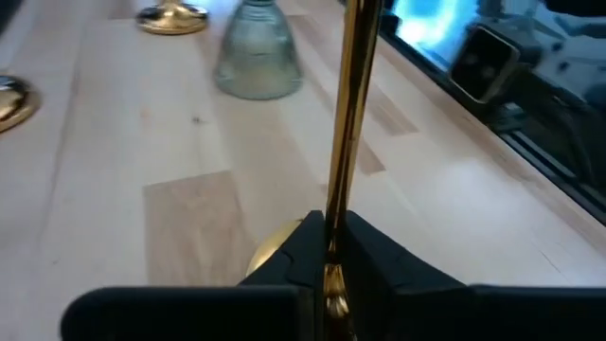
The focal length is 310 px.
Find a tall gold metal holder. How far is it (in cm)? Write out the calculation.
Pixel: (173, 18)
Opposite edges: (136, 17), (207, 17)
Apparent size = 207 - 136 = 71 px
Real size ≈ 6.9 cm
Depth = focal length * real size / apparent size = 310 * 6.9 / 71 = 30.1 cm
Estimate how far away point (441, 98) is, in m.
0.26
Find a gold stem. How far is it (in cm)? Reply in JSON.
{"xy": [347, 121], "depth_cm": 6.6}
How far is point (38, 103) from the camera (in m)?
0.21
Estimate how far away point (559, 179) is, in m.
0.20
